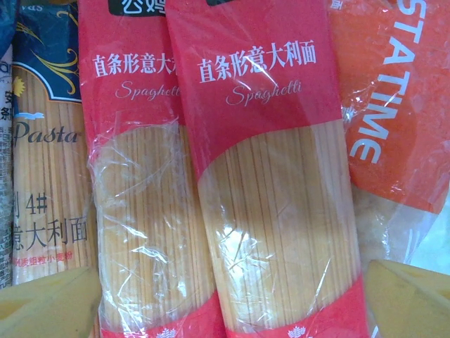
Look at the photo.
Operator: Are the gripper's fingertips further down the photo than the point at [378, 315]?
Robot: no
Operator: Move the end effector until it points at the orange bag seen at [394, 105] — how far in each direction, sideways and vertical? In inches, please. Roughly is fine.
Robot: right 4 inches / up 2 inches
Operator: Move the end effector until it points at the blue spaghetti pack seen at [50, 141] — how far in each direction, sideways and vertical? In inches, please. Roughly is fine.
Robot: left 4 inches / up 1 inch
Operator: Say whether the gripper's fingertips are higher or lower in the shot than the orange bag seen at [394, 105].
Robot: lower
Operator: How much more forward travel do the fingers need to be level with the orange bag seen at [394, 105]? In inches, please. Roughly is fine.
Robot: ~3 inches
